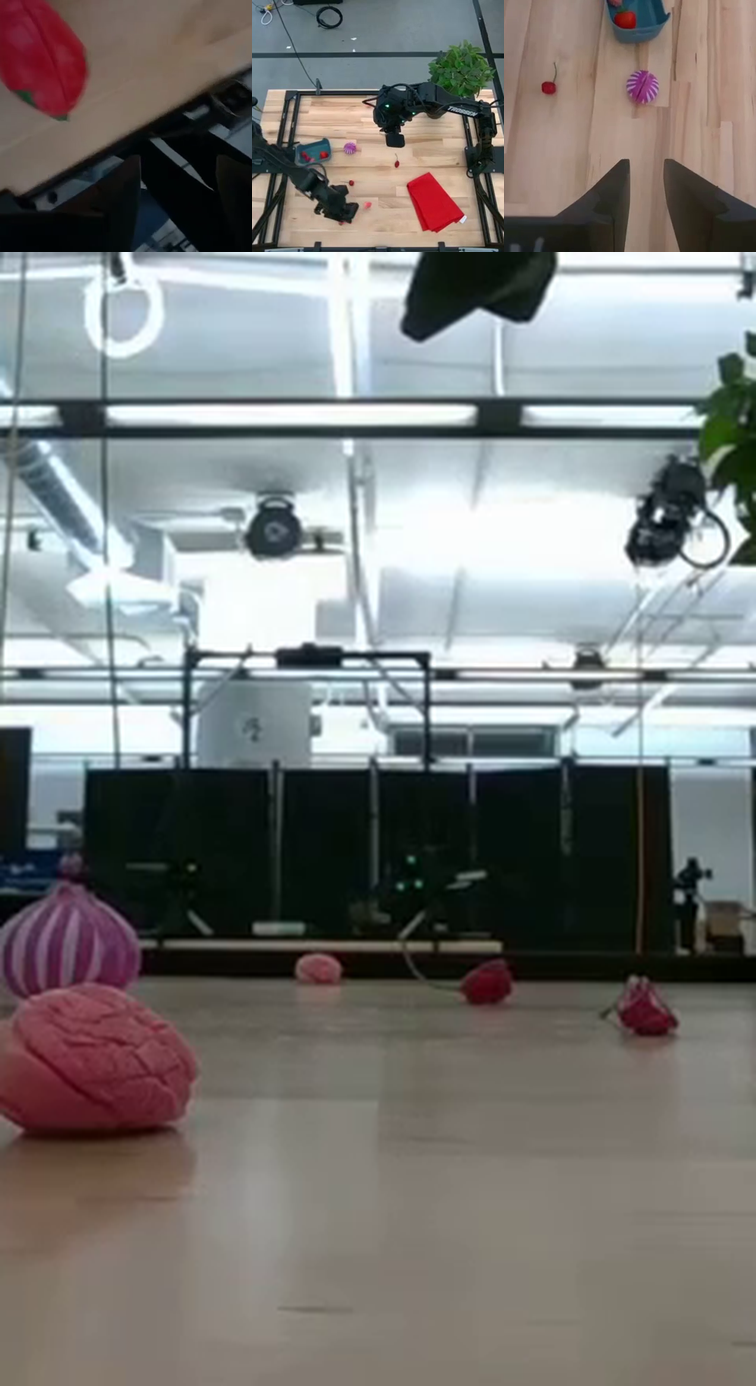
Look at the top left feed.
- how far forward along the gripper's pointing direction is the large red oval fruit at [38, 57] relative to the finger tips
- 1.7 centimetres.
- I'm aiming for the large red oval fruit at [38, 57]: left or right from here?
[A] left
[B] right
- A
